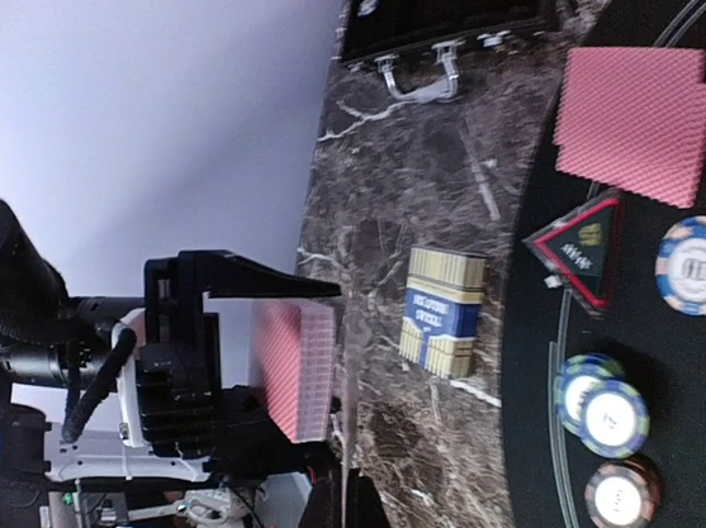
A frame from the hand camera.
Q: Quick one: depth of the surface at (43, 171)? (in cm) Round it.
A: 49 cm.
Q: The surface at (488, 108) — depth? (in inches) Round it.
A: 12 in.
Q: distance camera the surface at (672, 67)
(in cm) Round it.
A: 16 cm.
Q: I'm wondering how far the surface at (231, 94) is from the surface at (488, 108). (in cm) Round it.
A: 40 cm.
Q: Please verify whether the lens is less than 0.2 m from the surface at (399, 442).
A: Nope.
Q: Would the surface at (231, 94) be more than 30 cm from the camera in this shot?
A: Yep.
